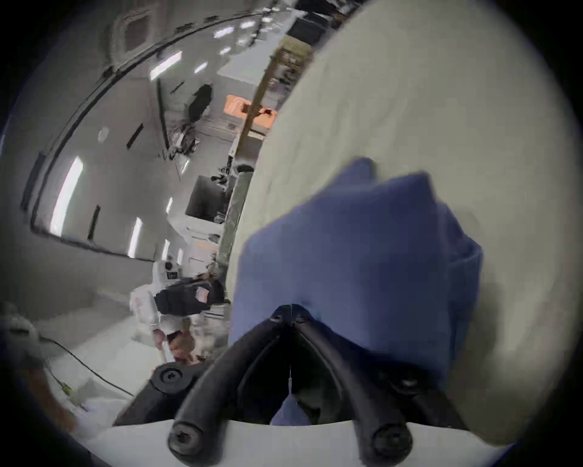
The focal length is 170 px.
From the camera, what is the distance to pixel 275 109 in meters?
6.018

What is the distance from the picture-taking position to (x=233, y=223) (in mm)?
1880

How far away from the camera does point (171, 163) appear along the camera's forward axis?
581.7 cm

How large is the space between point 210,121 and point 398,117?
8.806m

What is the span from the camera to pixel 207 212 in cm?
735.8

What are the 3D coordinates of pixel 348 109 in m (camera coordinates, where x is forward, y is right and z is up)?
(0.158, 0.066, 0.143)

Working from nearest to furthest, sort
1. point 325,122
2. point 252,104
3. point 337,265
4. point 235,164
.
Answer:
point 337,265 < point 325,122 < point 252,104 < point 235,164

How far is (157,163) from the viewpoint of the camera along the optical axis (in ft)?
17.167

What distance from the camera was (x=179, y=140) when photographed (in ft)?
17.981

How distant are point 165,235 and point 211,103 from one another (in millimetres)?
6063

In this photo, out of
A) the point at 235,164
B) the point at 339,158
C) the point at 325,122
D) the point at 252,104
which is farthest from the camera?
the point at 235,164

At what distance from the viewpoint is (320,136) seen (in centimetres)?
21.0

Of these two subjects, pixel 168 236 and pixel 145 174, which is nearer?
pixel 145 174

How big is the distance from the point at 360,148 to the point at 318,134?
0.398 ft

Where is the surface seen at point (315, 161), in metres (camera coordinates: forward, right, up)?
(0.203, 0.030, 0.089)

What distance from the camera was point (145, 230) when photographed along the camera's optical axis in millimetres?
5277

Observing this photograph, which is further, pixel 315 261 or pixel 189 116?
pixel 189 116

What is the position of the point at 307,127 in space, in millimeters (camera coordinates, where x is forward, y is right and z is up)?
(280, 29, 197)

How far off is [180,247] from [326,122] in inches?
301.69

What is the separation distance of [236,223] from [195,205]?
245.88 inches

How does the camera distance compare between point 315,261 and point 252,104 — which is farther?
point 252,104

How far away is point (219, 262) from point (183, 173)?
663.2 cm

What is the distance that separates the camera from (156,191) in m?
5.534
